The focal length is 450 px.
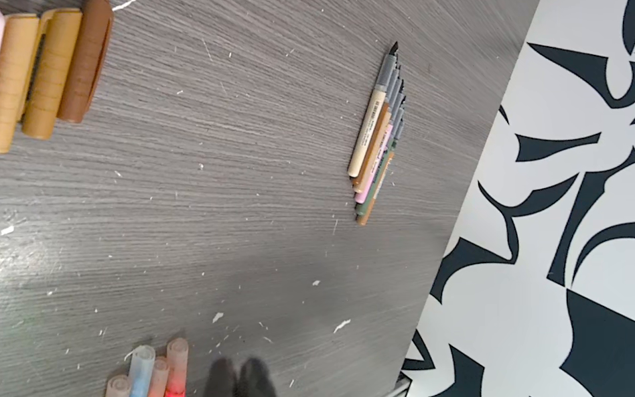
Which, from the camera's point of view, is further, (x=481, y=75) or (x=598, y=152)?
(x=598, y=152)

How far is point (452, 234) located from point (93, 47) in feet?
2.260

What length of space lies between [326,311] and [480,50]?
37.1cm

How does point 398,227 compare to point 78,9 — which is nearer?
point 78,9

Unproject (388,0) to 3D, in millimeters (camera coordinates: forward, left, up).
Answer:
(400, -61, 165)

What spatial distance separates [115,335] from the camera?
11.07 inches

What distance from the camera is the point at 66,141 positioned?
20.5 centimetres

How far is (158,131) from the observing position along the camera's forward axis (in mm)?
249

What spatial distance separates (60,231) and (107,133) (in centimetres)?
5.5

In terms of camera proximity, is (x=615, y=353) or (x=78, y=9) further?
(x=615, y=353)

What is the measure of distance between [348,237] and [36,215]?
339 mm

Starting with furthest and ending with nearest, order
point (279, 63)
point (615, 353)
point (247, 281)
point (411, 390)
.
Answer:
point (411, 390)
point (615, 353)
point (247, 281)
point (279, 63)

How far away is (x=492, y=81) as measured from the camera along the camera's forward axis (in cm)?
69.6

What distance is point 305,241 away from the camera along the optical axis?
431 millimetres

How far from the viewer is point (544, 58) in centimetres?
80.1

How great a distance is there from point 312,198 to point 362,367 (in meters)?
0.341

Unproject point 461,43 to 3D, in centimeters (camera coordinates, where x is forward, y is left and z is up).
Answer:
(56.2, -16.6, 17.6)

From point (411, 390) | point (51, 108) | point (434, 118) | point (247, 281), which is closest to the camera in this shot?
point (51, 108)

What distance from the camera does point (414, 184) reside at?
59.3 cm

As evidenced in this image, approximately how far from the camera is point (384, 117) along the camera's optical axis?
449 mm

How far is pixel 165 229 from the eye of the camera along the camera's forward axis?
0.282 meters

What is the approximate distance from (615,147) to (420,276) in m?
0.332

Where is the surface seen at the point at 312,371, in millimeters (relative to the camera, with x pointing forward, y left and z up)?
(546, 11, -180)
